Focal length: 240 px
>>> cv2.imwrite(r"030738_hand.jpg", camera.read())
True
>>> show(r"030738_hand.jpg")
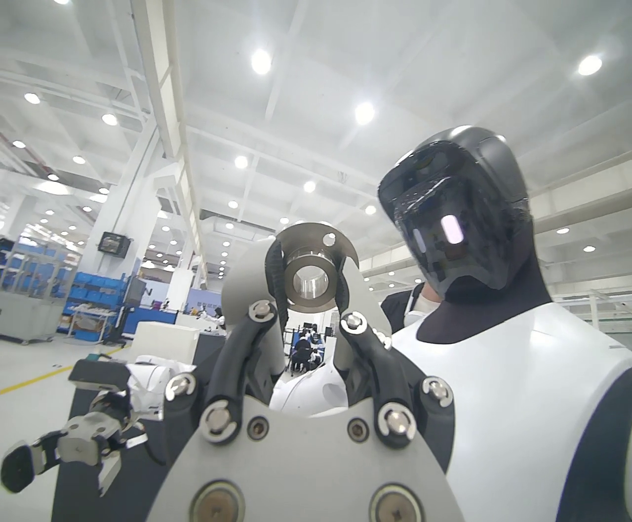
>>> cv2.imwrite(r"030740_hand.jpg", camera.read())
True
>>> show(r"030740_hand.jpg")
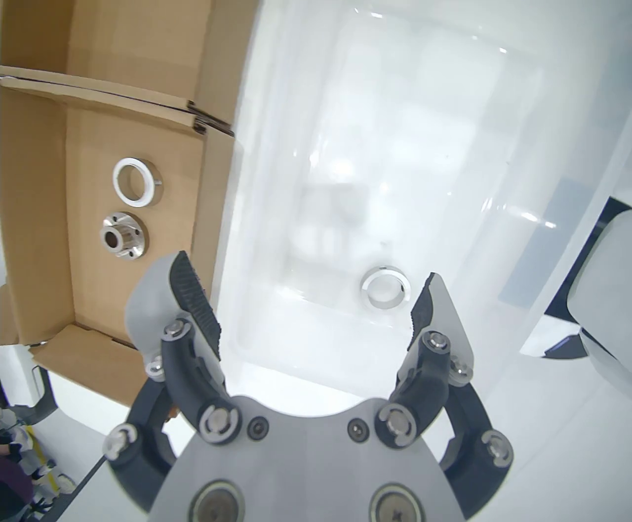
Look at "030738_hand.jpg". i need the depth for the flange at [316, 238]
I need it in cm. 13.5
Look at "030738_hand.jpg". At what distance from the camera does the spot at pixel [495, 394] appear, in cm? 19.2
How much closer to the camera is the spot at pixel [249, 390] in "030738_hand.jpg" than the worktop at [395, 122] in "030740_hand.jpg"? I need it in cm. 12.6
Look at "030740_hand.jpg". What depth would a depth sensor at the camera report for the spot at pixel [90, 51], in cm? 21.1
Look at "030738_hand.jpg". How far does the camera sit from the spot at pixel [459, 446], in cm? 18.4
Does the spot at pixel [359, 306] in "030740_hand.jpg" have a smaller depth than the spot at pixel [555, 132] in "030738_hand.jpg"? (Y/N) Y
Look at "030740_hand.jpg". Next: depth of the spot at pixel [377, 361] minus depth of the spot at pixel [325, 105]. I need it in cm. 7.1
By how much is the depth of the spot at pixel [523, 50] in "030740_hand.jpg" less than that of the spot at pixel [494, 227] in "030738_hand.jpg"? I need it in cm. 10.1
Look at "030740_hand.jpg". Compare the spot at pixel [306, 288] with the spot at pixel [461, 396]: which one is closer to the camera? spot at pixel [461, 396]
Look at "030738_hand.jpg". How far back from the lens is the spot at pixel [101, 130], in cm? 479.6
